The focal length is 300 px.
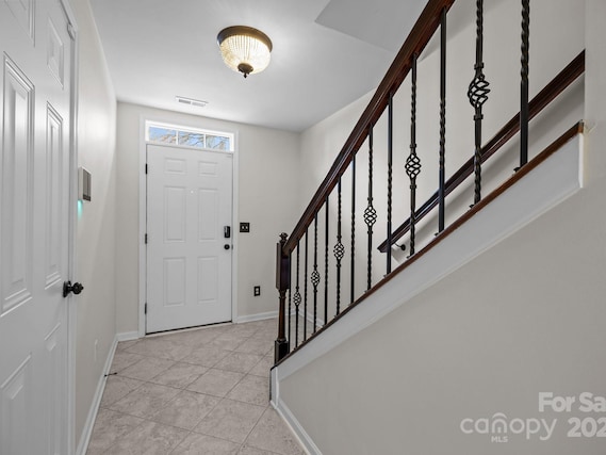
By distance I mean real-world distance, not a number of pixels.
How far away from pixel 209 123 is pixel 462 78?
8.79 feet

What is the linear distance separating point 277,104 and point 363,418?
2887 millimetres

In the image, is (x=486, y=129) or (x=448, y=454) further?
(x=486, y=129)

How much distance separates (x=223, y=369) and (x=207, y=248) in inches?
57.9

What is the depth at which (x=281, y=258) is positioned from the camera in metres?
2.00

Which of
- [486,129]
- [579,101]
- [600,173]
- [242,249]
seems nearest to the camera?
[600,173]

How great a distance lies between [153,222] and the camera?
3.28 m

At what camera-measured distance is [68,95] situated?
1.35 metres

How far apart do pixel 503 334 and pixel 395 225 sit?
188 centimetres

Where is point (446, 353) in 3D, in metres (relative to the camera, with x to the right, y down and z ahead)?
(0.41, 0.36, 0.84)

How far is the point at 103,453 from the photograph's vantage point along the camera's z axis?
1.59 m

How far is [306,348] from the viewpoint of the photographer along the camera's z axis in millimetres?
1603

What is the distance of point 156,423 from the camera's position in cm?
182

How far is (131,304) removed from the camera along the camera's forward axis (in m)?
3.18

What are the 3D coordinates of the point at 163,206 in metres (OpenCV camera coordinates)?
(-1.55, -0.24, 3.31)

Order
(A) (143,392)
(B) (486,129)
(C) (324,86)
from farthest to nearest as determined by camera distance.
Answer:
(C) (324,86) → (A) (143,392) → (B) (486,129)

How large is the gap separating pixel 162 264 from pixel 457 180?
9.92 feet

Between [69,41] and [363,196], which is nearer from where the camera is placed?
[69,41]

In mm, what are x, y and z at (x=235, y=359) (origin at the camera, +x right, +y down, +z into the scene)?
(-602, 1187, 2669)

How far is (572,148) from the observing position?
0.57 meters

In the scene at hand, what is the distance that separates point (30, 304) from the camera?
963 mm

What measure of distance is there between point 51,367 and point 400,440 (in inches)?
52.5

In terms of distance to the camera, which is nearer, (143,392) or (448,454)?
(448,454)
